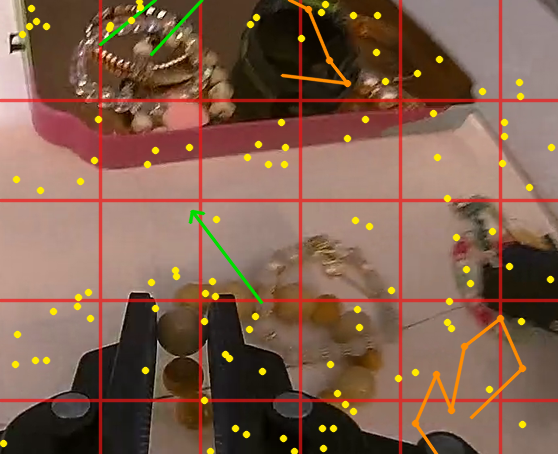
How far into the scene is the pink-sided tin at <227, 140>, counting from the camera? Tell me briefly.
I'd say 19.5 cm.
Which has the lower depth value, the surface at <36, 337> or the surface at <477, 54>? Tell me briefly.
The surface at <36, 337> is closer.
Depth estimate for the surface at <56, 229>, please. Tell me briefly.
Its depth is about 15.4 cm.
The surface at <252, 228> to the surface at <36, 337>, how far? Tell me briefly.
Around 8.6 cm.
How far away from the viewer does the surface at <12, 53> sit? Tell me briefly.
I'd estimate 19.4 cm.
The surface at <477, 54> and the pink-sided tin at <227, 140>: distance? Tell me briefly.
27.4 cm
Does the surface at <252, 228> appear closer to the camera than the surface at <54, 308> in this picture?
no
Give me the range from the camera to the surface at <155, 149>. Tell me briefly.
I'd estimate 18.0 cm.
